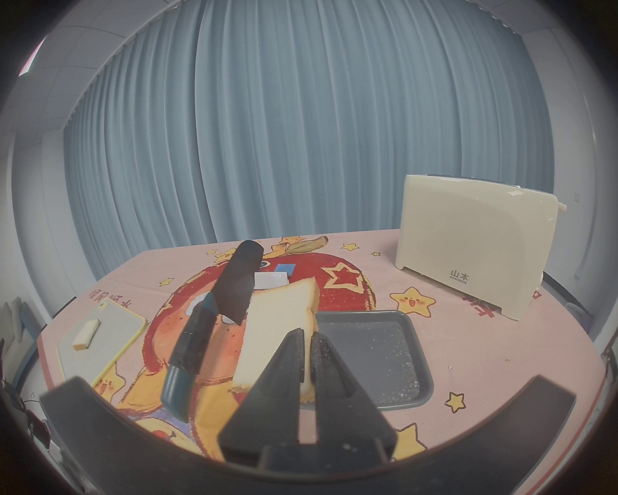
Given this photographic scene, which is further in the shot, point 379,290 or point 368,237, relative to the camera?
point 368,237

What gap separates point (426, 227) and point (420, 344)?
157mm

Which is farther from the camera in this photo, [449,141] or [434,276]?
[449,141]

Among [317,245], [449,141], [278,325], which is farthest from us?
[449,141]

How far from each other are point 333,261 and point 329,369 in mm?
270

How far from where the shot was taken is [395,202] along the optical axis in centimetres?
94.2

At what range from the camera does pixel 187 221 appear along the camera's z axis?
39.91 inches

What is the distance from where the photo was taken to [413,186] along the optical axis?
0.212 metres

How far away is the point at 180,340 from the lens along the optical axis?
112 mm

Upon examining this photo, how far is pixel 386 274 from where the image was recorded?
266mm

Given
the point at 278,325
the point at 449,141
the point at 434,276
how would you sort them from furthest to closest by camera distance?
the point at 449,141 → the point at 434,276 → the point at 278,325

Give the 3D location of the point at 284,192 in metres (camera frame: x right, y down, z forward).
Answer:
(-0.141, -0.318, 0.921)

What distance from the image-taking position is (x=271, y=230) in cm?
103.2

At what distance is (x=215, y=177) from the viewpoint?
0.881m

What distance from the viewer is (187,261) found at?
0.402 meters

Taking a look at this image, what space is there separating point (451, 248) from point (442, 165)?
38.66 inches

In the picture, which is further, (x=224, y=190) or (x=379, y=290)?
(x=224, y=190)

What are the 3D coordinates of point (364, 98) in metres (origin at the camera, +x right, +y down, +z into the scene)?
(0.299, -0.803, 0.685)

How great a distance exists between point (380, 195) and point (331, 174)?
0.306 meters

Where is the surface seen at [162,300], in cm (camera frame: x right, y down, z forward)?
(-27.6, 9.9, 24.5)

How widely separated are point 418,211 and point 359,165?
2.470ft

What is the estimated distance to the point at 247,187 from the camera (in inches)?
36.54

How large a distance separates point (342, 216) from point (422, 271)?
2.471 feet
